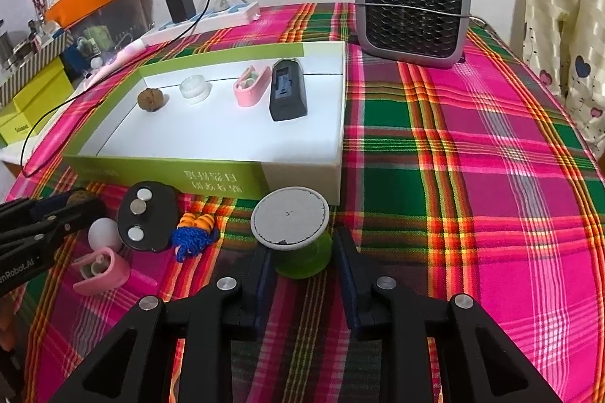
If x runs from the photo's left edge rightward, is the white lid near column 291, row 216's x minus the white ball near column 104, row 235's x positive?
Yes
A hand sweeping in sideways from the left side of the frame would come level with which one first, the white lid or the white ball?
The white ball
